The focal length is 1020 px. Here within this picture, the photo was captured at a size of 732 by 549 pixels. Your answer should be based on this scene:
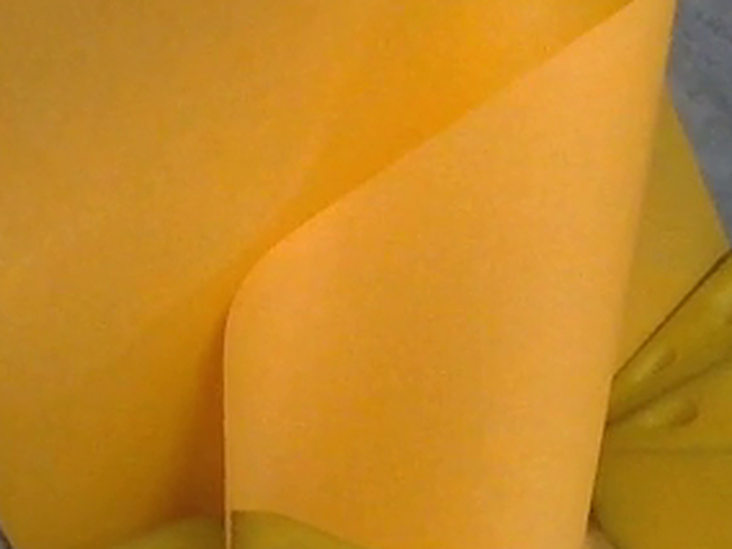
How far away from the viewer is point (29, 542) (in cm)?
8.5

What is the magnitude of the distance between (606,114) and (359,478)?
0.168 ft

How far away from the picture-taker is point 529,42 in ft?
0.368

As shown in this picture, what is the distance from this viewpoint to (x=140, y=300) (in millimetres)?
87

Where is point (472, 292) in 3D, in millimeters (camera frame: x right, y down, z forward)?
(11, 2, 107)

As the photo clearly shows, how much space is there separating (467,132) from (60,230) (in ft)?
0.148

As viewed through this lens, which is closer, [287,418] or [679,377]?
[287,418]

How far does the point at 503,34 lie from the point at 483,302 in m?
0.029

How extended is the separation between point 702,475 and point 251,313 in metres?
0.049

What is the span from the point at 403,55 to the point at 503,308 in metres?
0.028

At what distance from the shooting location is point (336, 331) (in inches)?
3.89

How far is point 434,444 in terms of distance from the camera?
105mm

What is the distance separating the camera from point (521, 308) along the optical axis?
0.110 meters

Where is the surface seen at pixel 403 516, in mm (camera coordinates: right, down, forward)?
(3, 24, 104)

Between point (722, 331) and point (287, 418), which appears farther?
point (722, 331)

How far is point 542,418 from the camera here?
0.112 metres

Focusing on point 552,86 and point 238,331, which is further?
point 552,86

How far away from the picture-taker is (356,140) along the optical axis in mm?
100

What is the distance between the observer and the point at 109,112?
0.084m

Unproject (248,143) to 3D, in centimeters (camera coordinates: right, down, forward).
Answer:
(-1.1, -1.2, 9.3)

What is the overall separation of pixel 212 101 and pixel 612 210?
0.174ft
